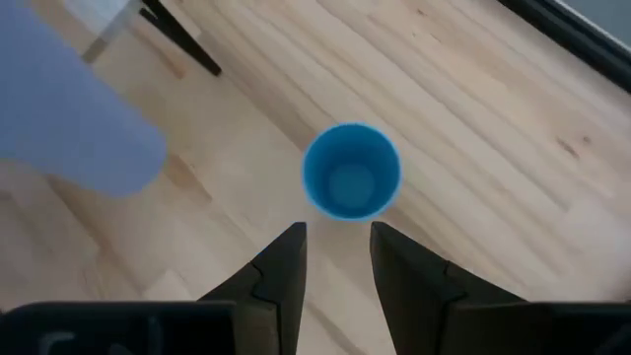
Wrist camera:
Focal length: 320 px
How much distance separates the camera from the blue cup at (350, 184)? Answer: 351 mm
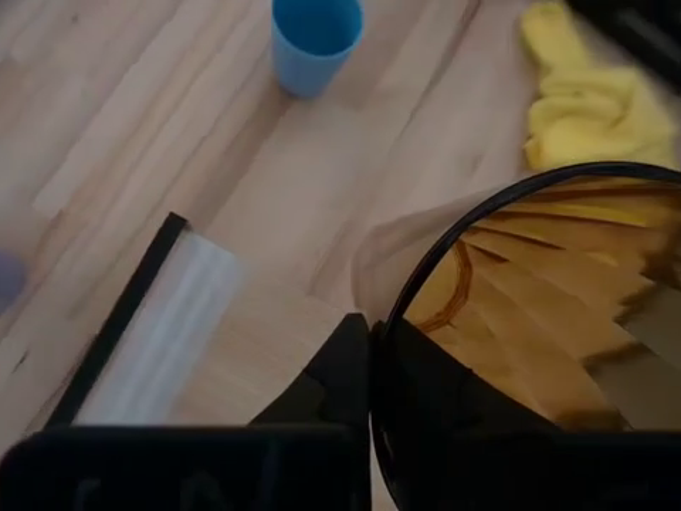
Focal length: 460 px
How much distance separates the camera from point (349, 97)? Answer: 487 mm
